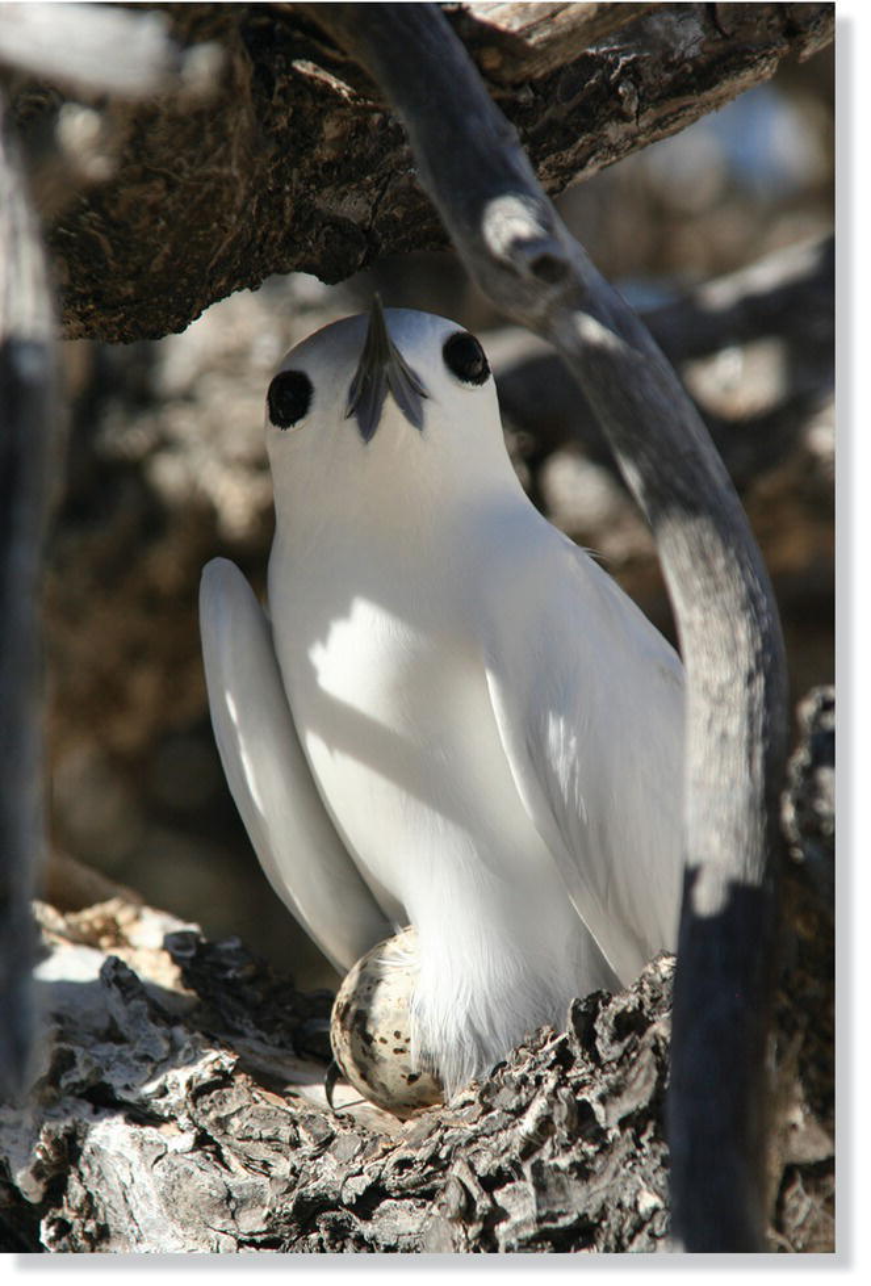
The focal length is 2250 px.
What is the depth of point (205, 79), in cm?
46.7
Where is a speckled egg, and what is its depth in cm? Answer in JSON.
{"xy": [382, 1029], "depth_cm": 53.6}
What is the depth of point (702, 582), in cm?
42.4
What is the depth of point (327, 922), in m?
0.577
